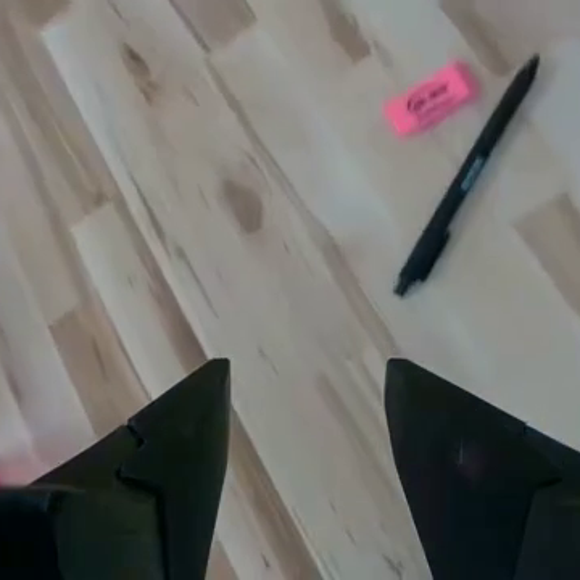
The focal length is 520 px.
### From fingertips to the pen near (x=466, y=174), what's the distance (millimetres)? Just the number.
207

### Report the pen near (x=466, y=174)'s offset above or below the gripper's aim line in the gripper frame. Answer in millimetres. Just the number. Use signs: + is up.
21

